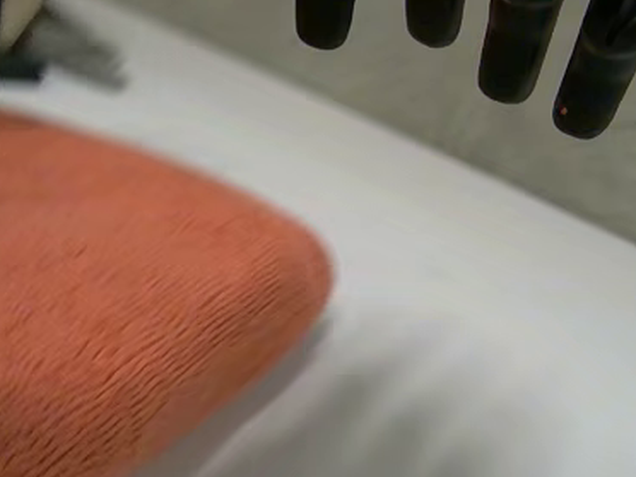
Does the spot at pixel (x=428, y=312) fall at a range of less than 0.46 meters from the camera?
Yes.
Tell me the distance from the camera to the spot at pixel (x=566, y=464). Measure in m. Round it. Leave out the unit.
0.25
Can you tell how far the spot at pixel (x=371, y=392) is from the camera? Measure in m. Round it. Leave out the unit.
0.26
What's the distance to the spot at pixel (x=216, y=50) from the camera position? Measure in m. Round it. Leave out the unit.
0.77
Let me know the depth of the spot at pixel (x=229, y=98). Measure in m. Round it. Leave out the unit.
0.59
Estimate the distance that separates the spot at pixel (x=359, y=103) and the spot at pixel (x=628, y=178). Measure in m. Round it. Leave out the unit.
0.26
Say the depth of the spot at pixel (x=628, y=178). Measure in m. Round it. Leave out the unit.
0.56
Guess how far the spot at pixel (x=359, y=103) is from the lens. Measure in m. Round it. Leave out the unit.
0.68
